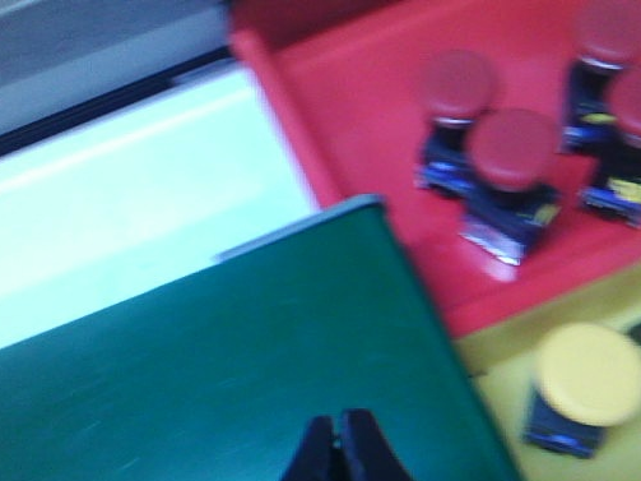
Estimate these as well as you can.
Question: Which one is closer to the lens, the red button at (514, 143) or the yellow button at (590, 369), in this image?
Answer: The yellow button

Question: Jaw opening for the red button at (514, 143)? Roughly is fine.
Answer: About 0.03 meters

